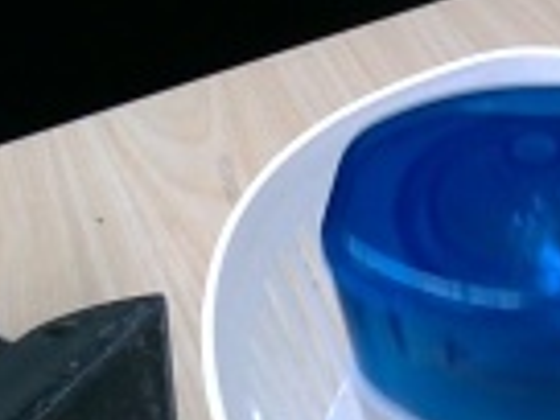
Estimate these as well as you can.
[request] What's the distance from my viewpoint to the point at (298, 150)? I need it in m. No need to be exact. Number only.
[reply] 0.21
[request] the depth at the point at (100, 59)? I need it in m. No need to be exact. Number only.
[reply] 0.90
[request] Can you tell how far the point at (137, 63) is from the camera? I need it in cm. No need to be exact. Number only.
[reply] 91
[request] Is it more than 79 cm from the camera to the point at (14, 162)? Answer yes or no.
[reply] no
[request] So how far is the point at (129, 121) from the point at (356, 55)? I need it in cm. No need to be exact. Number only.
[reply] 10
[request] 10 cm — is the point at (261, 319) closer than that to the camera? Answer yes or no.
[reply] no
